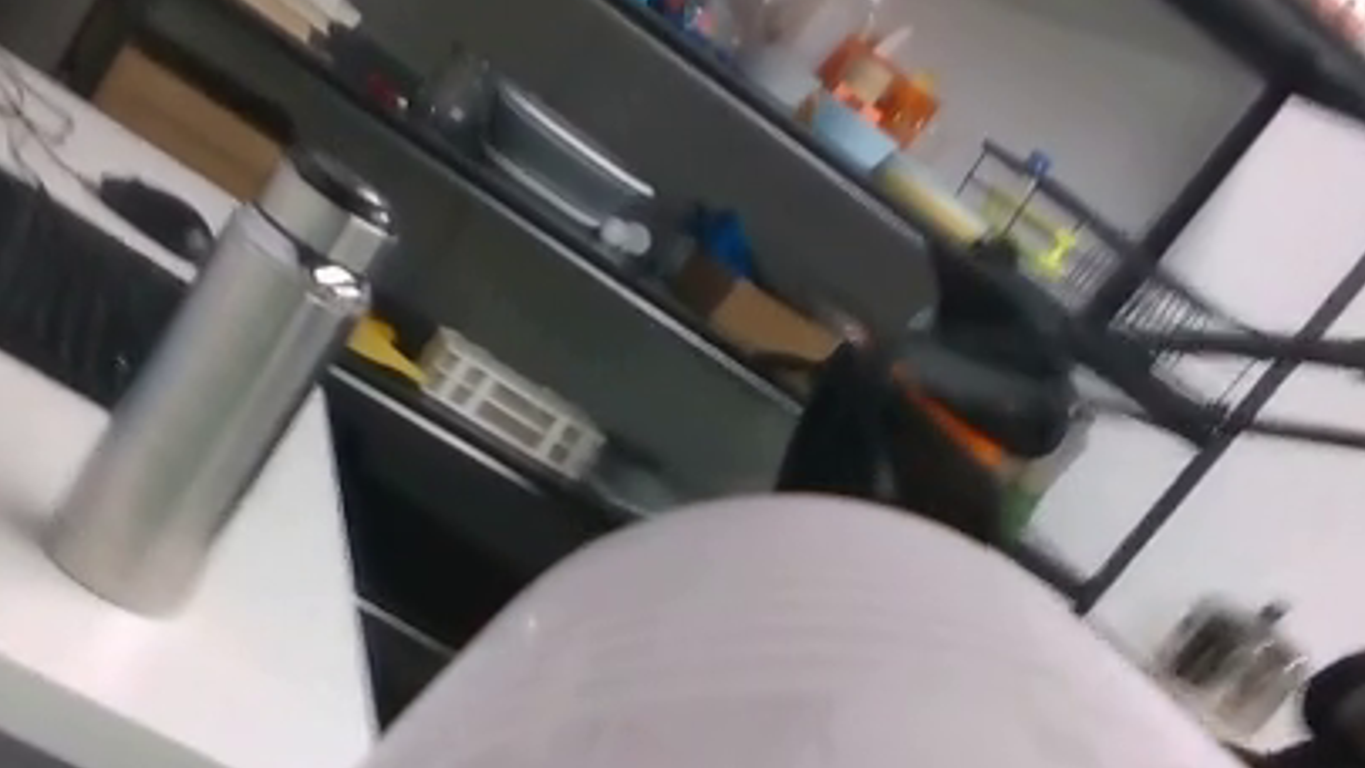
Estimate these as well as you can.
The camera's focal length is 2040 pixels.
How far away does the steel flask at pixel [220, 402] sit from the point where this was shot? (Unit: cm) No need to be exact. about 100 centimeters
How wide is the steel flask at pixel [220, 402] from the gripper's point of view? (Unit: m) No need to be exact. about 0.07 meters
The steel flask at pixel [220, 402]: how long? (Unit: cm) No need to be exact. about 25 centimeters
